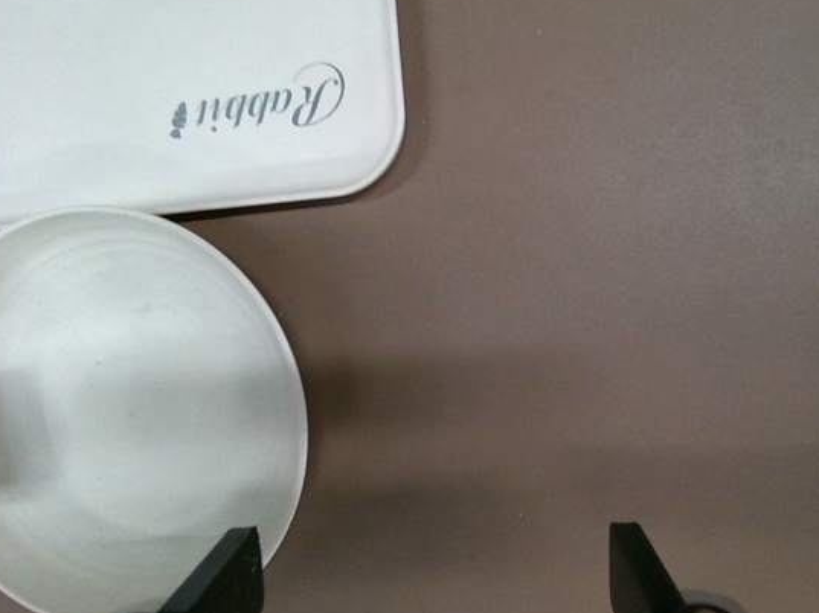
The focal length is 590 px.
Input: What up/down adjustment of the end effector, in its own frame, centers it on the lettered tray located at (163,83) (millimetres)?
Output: 158 up
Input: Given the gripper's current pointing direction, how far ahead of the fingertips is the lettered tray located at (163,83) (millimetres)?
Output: 134
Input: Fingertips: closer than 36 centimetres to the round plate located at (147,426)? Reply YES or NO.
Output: YES
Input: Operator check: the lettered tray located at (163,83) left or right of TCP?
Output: left
